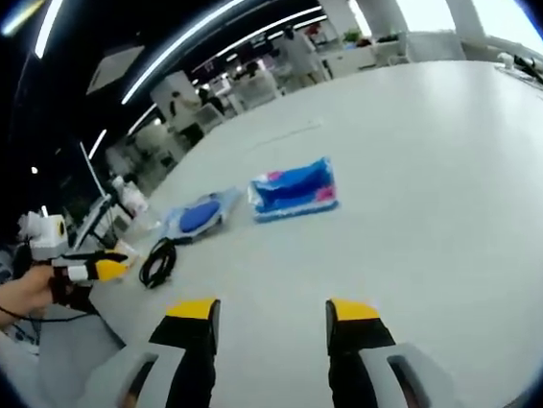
**Which lies at a shorter distance from the camera: pixel (151, 167) or pixel (334, 337)?**
pixel (334, 337)

**Is pixel (161, 248) further away from the camera than pixel (330, 243)? (yes/no)**
yes

**How far is pixel (304, 52) from where the picture was taken? No need to be exact.**
209 centimeters

**Depth-wise, which is further back, pixel (176, 112) or pixel (413, 165)?**
pixel (176, 112)

**What is the Euclidean distance between pixel (413, 165) and pixel (330, 243)? No need to be exact.**
17 centimeters

